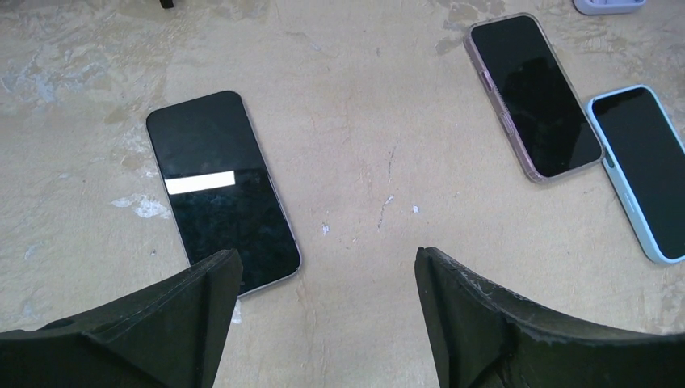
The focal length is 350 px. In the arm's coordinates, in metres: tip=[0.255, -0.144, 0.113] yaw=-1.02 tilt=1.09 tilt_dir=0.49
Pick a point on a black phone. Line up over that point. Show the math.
Black phone: at (229, 216)
Going straight down, the gripper lands at: (316, 268)
Error right in the image ≈ -0.060 m
Error up in the image ≈ 0.034 m
Image right, in the arm's axes = (cos(yaw), sin(yaw)) = (cos(-1.02), sin(-1.02)) = (0.523, -0.852)
Image up, in the arm's axes = (-sin(yaw), cos(yaw)) = (0.852, 0.523)
Move = error right · image right + error up · image up = -0.060 · (0.523, -0.852) + 0.034 · (0.852, 0.523) = (-0.002, 0.069) m
New position = tip + move = (0.255, -0.144) + (-0.002, 0.069) = (0.253, -0.075) m
Length of the move = √((-0.002)² + 0.069²) = 0.069 m
Already lined up (within 0.02 m)? 0.069 ≥ 0.02, so no
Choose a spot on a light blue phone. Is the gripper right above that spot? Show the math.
Light blue phone: at (643, 162)
Going straight down, the gripper lands at: (316, 268)
Error right in the image ≈ 0.275 m
Error up in the image ≈ 0.092 m
Image right, in the arm's axes = (cos(yaw), sin(yaw)) = (cos(-1.02), sin(-1.02)) = (0.523, -0.852)
Image up, in the arm's axes = (-sin(yaw), cos(yaw)) = (0.852, 0.523)
Move = error right · image right + error up · image up = 0.275 · (0.523, -0.852) + 0.092 · (0.852, 0.523) = (0.222, -0.186) m
New position = tip + move = (0.255, -0.144) + (0.222, -0.186) = (0.477, -0.330) m
Length of the move = √(0.222² + (-0.186)²) = 0.290 m
Lined up (within 0.02 m)? 0.290 ≥ 0.02, so no
